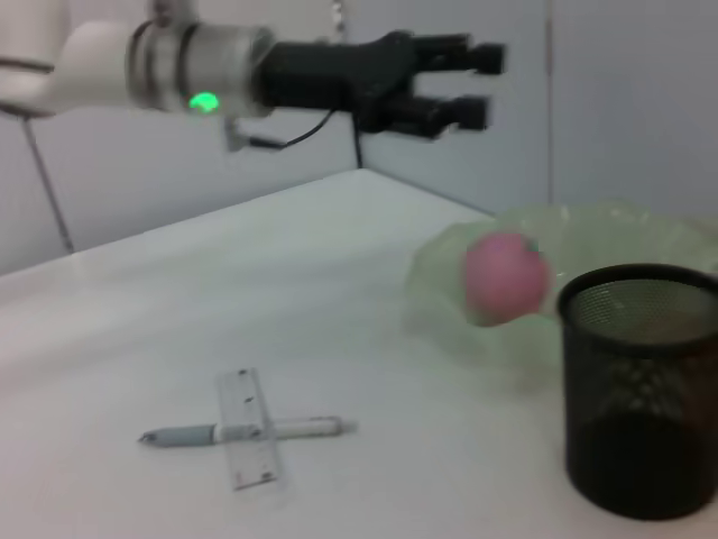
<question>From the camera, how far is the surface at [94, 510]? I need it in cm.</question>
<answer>Approximately 41.3 centimeters.</answer>
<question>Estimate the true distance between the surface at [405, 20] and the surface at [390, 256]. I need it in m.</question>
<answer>Approximately 0.284 meters.</answer>
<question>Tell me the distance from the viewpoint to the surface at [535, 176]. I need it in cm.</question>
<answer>Approximately 66.4 centimeters.</answer>
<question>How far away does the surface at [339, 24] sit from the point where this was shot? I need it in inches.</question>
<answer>Approximately 36.0 inches.</answer>
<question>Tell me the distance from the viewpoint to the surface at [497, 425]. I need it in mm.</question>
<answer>Approximately 430 millimeters.</answer>
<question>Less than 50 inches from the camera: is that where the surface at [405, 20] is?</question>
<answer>Yep.</answer>
